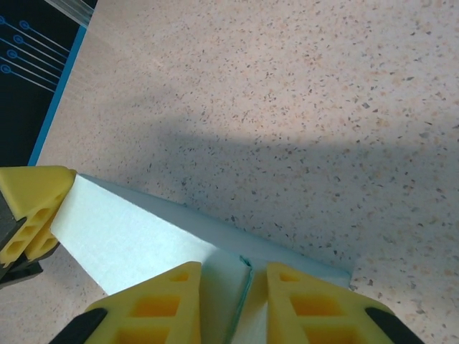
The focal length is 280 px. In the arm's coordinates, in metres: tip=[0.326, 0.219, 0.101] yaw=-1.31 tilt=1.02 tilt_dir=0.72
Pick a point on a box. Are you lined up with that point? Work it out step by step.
Box: pixel (130, 237)
Spot straight below the gripper: (234, 279)
Gap right in the picture ≈ -0.054 m
Gap up in the picture ≈ 0.020 m
Picture right, in the arm's axes = (cos(yaw), sin(yaw)) = (cos(-1.31), sin(-1.31)) = (0.258, -0.966)
Picture up, in the arm's axes = (-sin(yaw), cos(yaw)) = (0.966, 0.258)
Move = gap right * picture right + gap up * picture up = -0.054 * (0.258, -0.966) + 0.020 * (0.966, 0.258) = (0.005, 0.057) m
Target = tip + move = (0.326, 0.219) + (0.005, 0.057) = (0.331, 0.276) m
Distance to move = sqrt(0.005^2 + 0.057^2) = 0.057 m
Lined up (within 0.02 m)? 0.057 >= 0.02, so no
